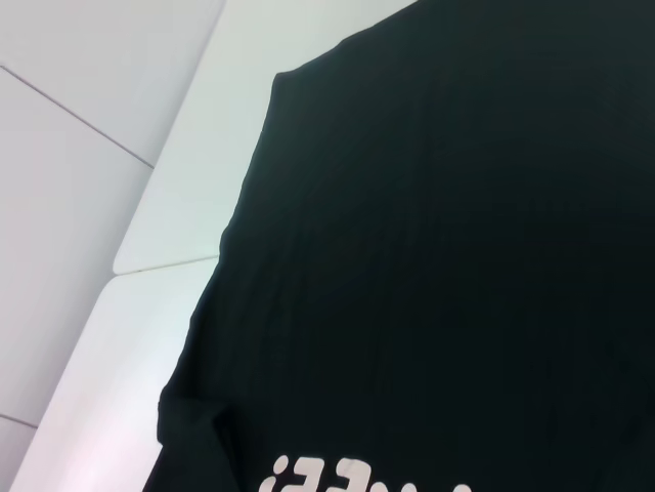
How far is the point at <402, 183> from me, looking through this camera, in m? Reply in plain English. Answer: Looks like 0.513 meters.
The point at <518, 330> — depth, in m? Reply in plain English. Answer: Maybe 0.375 meters.
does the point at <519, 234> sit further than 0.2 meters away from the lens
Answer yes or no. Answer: Yes
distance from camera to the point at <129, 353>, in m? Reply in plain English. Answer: The point at <129, 353> sits about 0.690 meters away.
